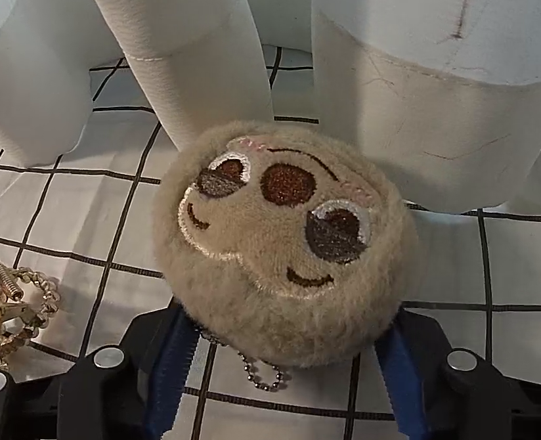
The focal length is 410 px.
### What is the distance between the camera and the plush toy near (282, 246)? A rough figure will do.
8 cm

### how much further is the spot at pixel (39, 223) than the spot at pixel (406, 379) from the cam
A rough figure will do.
7 cm

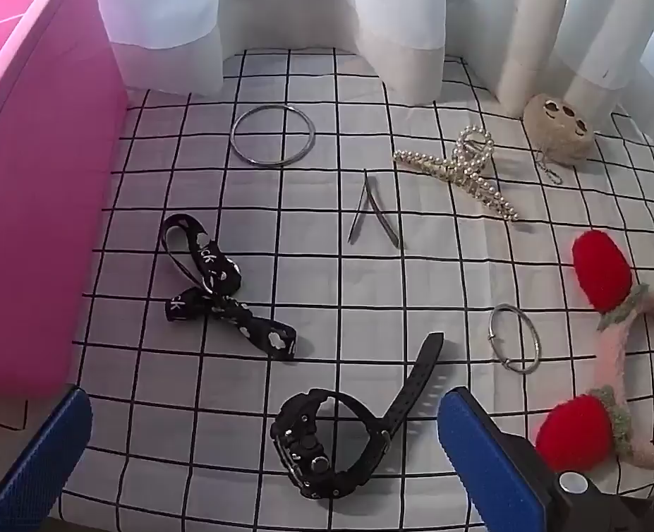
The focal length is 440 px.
### What is the distance between the camera and the spot at pixel (340, 279)? A rough figure will do.
32 cm

